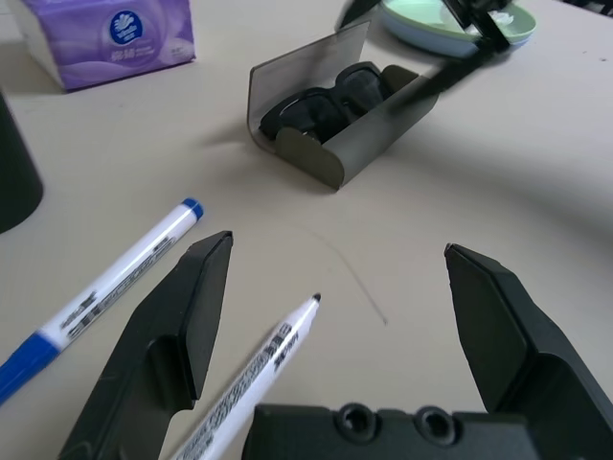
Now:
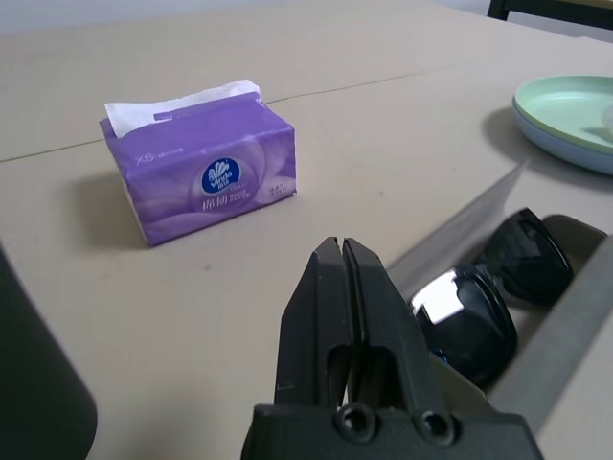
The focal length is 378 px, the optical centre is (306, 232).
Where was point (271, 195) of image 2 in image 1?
[173, 56]
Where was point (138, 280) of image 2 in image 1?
[60, 113]
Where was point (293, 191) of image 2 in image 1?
[192, 56]
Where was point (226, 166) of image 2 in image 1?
[130, 19]
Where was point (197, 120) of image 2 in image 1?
out of view
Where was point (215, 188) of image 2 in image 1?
[121, 39]
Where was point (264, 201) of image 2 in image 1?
[168, 62]
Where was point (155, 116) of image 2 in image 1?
out of view
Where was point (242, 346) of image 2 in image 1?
[156, 147]
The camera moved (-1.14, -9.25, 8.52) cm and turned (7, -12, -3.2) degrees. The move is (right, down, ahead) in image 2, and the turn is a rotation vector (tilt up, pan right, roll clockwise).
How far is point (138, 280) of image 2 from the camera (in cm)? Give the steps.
Same point in image 1: (60, 113)
Lens distortion: small
Corrected for the turn = (60, 113) rotated by (-7, 12, 3.2) degrees = (170, 162)
Shift in y = 162 − 280 = -118 px
Pixels from centre = 162 − 232 = -70 px
Depth = (focal length × move down − pixels from centre × move ahead) ÷ shift = (378 × (-9.25) − (-70) × 8.52) ÷ (-118) = (-3496.5 − (-596.4)) ÷ (-118) = -2900.1 ÷ (-118) = 24.6 cm
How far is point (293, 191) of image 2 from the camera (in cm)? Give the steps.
Same point in image 1: (192, 56)
Lens distortion: small
Corrected for the turn = (192, 56) rotated by (-7, 12, 3.2) degrees = (286, 111)
Shift in y = 111 − 191 = -80 px
Pixels from centre = 111 − 232 = -121 px
Depth = (focal length × move down − pixels from centre × move ahead) ÷ shift = (378 × (-9.25) − (-121) × 8.52) ÷ (-80) = (-3496.5 − (-1030.92)) ÷ (-80) = -2465.58 ÷ (-80) = 30.8 cm
